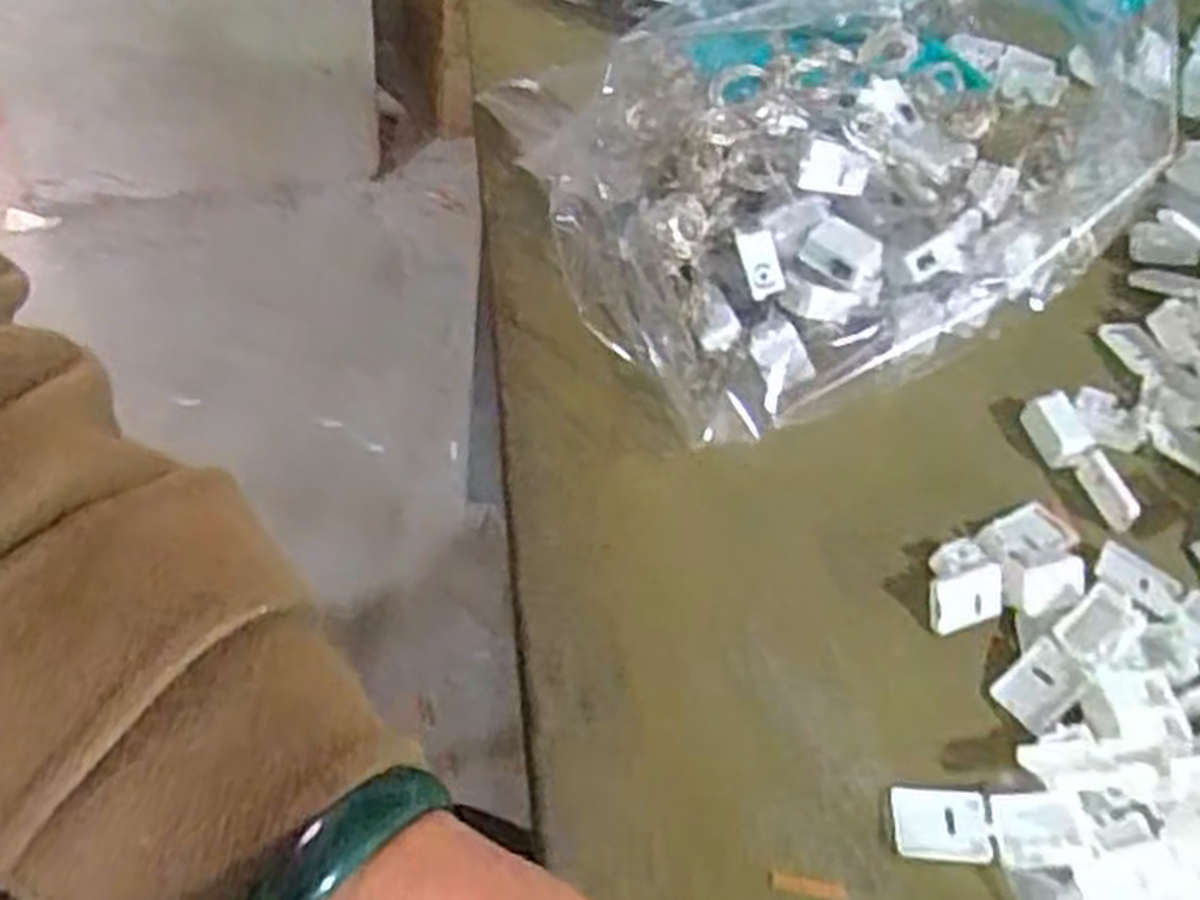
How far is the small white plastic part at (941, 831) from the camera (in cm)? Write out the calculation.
Opposite edges: (889, 827), (991, 828)
Real size ≈ 3.1 cm
Apparent size = sqrt((991 - 889)^2 + (828 - 827)^2) = 102 px
Focal length ≈ 1070 px
Distance from the camera = focal length * real size / apparent size = 1070 * 3.1 / 102 = 32.5 cm
